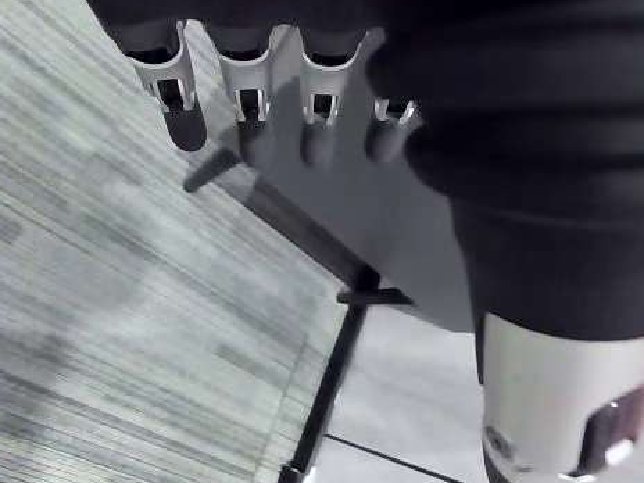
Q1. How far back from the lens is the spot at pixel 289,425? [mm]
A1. Approximately 798 millimetres

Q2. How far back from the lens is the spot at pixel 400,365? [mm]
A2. Approximately 750 millimetres

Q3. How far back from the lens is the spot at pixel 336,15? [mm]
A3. Approximately 56 millimetres

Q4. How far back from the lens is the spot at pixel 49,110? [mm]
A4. Approximately 590 millimetres

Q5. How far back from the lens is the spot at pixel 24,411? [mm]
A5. Approximately 555 millimetres

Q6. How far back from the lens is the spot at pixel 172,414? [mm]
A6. Approximately 671 millimetres

